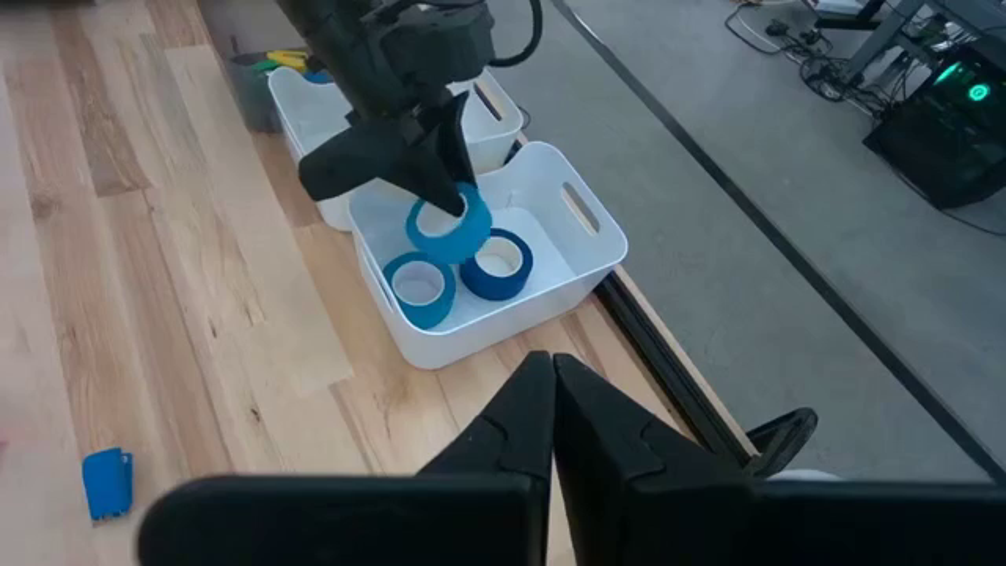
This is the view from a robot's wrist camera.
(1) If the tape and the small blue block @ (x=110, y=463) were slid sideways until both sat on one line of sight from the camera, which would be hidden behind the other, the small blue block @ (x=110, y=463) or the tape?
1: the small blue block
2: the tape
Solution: 2
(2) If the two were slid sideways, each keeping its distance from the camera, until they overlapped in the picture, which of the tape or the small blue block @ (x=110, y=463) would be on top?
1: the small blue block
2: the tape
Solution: 1
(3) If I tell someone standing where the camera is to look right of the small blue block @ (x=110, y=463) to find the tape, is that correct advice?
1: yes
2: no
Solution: 1
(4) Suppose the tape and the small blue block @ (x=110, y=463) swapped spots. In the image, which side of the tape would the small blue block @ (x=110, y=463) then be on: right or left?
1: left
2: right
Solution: 2
